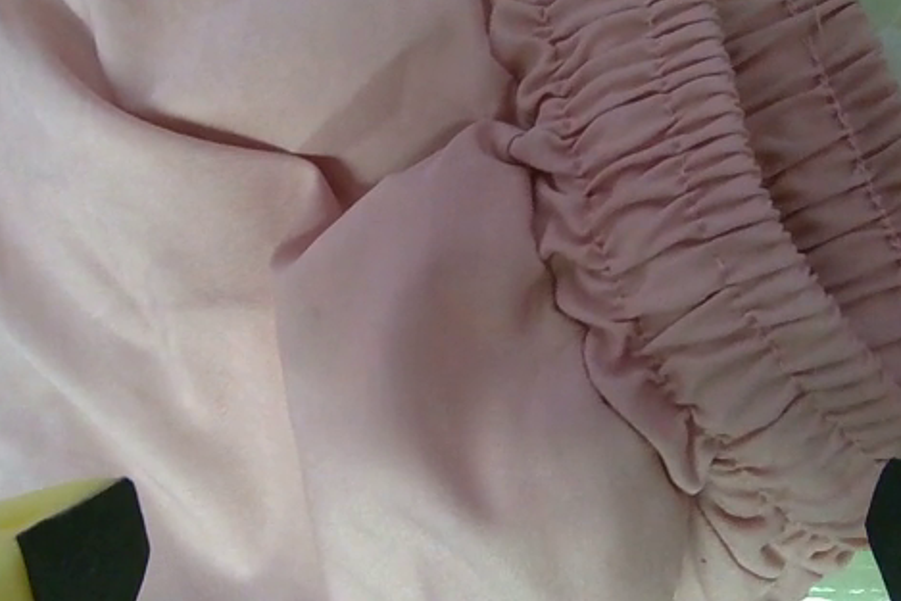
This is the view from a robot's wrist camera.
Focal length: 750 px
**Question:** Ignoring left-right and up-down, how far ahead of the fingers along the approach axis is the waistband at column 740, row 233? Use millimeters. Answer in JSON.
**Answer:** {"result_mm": 35}

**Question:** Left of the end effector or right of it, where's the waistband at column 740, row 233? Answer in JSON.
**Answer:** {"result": "right"}

